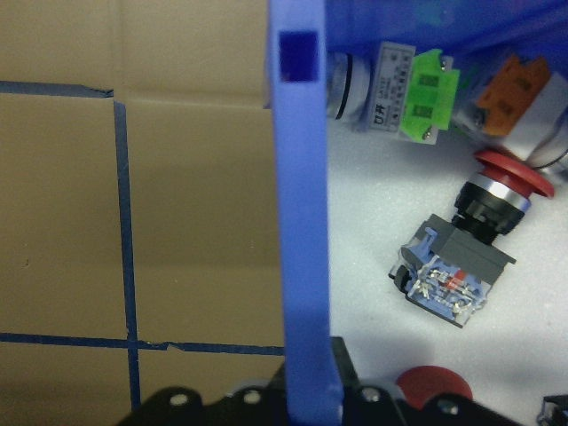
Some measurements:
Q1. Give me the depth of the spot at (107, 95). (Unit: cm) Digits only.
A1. 34.7

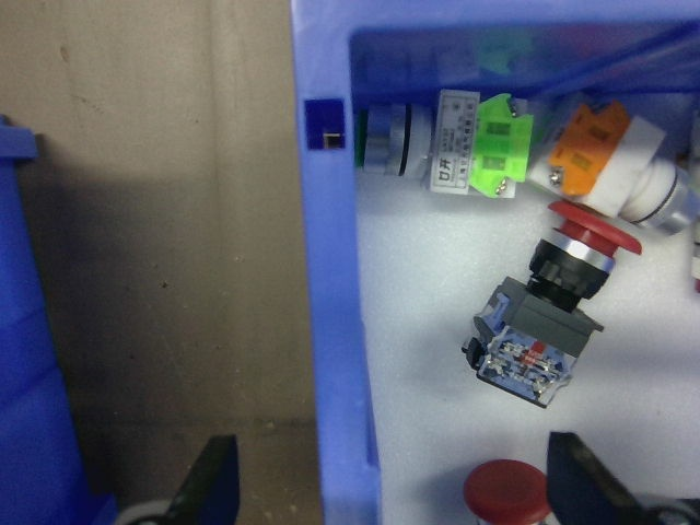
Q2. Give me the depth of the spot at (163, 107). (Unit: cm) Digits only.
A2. 23.1

